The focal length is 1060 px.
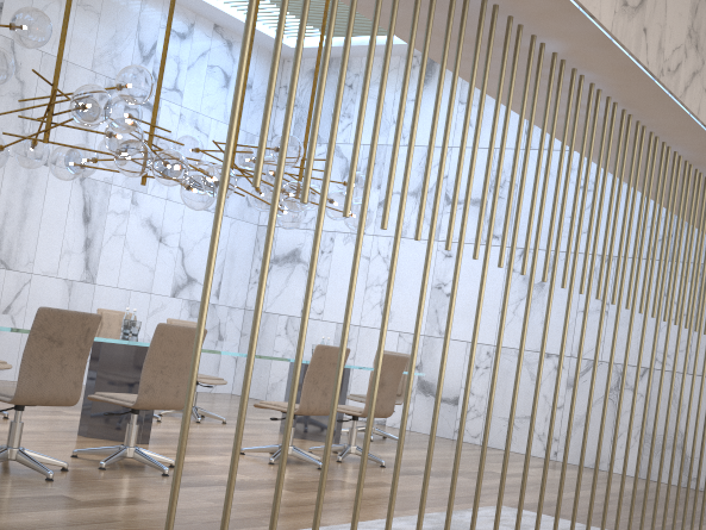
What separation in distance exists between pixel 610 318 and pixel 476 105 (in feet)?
10.9

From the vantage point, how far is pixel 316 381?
8.44 metres

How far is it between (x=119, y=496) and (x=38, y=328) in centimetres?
106

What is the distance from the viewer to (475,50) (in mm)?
4041

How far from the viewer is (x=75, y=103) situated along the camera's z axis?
7.06 metres

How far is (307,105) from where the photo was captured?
50.2 ft

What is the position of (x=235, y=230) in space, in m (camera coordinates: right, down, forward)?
(-1.69, -0.49, 15.05)

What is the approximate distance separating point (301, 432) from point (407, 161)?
23.6ft

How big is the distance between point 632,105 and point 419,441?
747 cm

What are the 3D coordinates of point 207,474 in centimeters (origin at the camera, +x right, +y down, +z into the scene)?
(-100, 145, 724)

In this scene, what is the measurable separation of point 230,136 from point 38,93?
31.9 feet

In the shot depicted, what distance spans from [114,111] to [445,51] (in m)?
4.49

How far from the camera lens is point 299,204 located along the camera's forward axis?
9.32 meters

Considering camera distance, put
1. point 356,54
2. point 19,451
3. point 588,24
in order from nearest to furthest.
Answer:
point 588,24, point 19,451, point 356,54

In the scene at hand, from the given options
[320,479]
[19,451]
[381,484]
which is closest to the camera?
[320,479]

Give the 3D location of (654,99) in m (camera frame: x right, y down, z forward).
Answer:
(1.51, -0.83, 5.38)

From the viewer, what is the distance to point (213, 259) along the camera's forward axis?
2.85 meters

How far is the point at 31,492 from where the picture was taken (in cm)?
562

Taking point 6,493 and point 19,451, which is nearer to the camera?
point 6,493

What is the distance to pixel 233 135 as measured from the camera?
288 centimetres

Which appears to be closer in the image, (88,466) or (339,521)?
(339,521)

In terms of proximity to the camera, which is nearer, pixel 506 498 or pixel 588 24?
pixel 588 24

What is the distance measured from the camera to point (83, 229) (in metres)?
12.6
